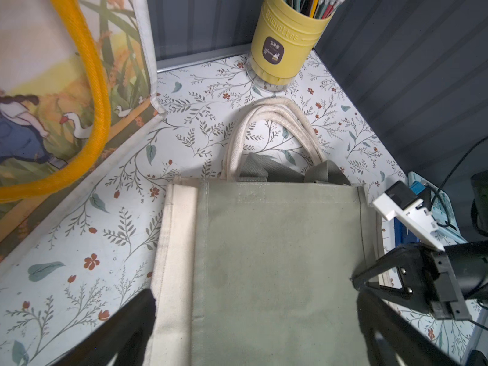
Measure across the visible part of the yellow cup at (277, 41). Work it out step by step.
True size ≈ 10.2 cm
Edge pixels: (254, 34), (309, 52)
Size in pixels = √((309 − 254)² + (52 − 34)²) = 58 px
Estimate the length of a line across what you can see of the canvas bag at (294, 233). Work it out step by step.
True size ≈ 25.9 cm
Edge pixels: (195, 230), (378, 237)
Size in pixels = √((378 − 195)² + (237 − 230)²) = 183 px
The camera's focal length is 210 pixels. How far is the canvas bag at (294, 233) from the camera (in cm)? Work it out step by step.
Distance from the camera = focal length × true size ÷ size in pixels = 210 × 25.9 ÷ 183 = 29.7 cm
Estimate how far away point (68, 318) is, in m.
0.229
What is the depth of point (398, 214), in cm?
26.1
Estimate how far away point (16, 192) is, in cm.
18.0
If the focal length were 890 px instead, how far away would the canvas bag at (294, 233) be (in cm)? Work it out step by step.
Distance from the camera = focal length × true size ÷ size in pixels = 890 × 25.9 ÷ 183 = 126.0 cm
